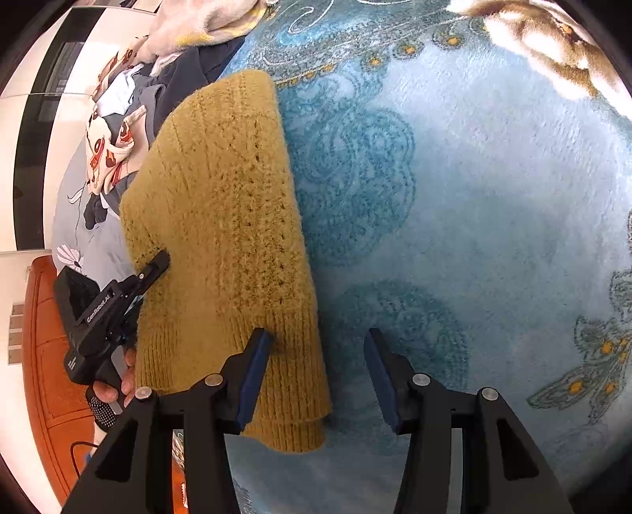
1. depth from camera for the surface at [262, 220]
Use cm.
11.9
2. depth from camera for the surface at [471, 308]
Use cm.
8.4
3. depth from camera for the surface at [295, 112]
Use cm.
13.6
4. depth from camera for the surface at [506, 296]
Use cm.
7.4
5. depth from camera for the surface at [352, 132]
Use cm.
11.3
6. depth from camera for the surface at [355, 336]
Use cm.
12.1
